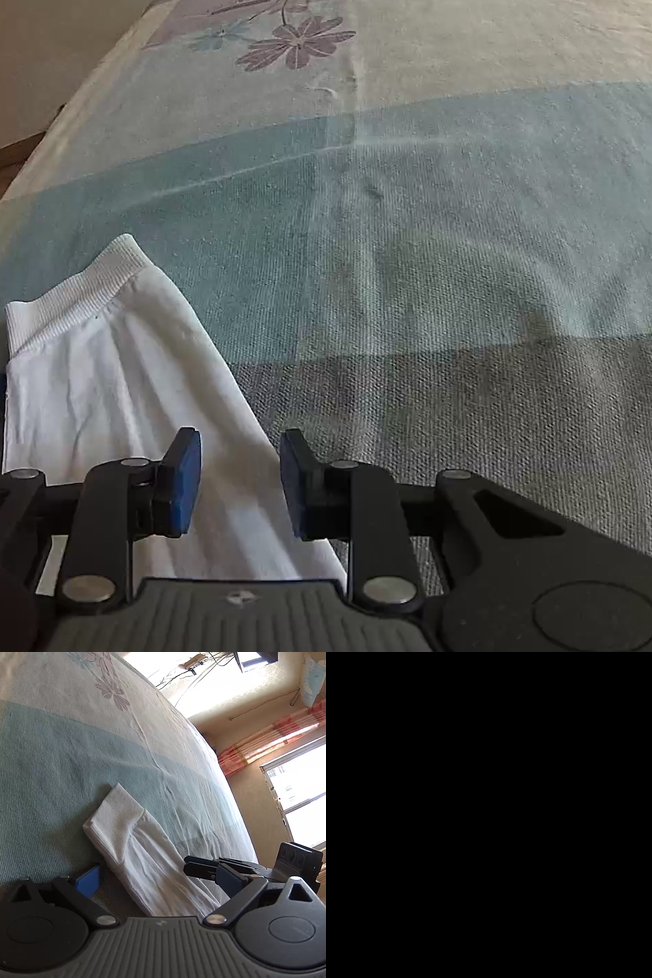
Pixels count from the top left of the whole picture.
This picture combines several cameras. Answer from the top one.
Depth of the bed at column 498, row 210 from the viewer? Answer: 21.6 centimeters
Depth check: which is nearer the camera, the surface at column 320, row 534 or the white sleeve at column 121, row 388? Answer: the surface at column 320, row 534
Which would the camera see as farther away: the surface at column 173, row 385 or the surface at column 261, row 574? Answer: the surface at column 173, row 385
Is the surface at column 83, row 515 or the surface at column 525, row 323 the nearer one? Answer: the surface at column 83, row 515
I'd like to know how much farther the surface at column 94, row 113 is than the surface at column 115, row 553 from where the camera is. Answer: 35.3 centimeters
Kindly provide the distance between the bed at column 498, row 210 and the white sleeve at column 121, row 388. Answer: 18.1 centimeters
